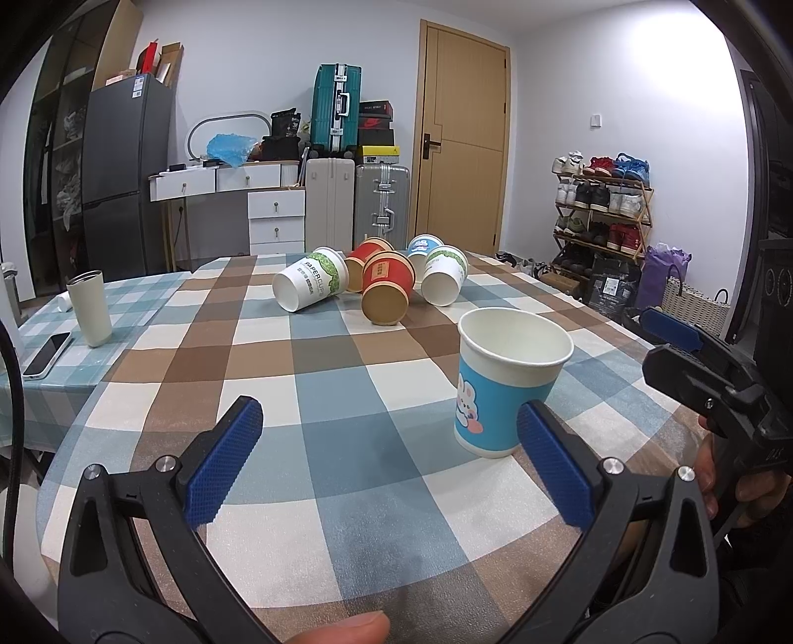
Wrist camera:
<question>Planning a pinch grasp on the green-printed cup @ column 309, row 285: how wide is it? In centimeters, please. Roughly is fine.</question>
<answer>6 centimeters.</answer>
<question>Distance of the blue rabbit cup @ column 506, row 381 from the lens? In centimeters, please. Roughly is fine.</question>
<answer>15 centimeters.</answer>
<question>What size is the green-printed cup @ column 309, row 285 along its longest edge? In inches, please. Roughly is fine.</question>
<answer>4 inches.</answer>
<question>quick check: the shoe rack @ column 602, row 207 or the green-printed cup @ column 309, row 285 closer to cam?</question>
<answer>The green-printed cup.</answer>
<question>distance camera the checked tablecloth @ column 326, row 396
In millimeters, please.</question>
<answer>234 millimeters.</answer>
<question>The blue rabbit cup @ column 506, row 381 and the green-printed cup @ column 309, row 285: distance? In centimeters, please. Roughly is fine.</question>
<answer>28 centimeters.</answer>
